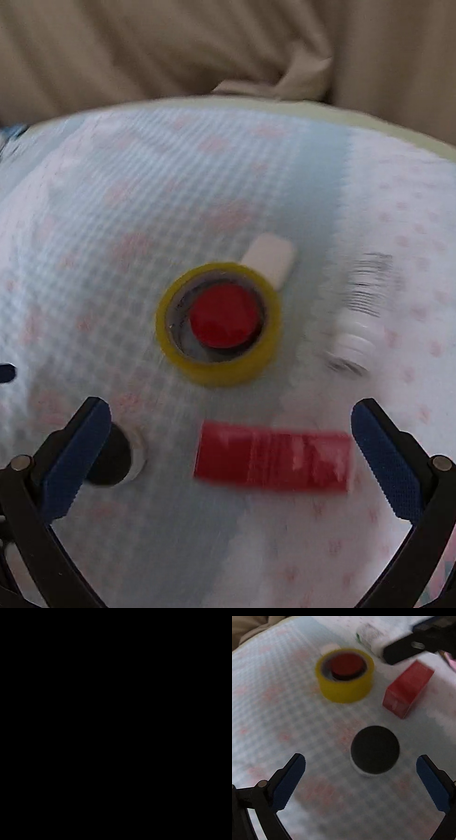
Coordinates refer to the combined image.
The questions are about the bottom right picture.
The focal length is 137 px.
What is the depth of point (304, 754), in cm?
17.0
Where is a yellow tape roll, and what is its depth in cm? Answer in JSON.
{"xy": [345, 675], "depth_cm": 19.8}
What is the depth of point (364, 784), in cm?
15.6
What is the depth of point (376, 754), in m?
0.138
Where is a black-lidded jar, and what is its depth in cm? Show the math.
Pixel: (374, 753)
Endpoints: (350, 750), (399, 750)
Span in the image = 399 - 350 = 49 px
Physical span ≈ 5.3 cm
Distance from the camera = focal length · physical span / span in the image = 137 · 5.3 / 49 = 14.8 cm
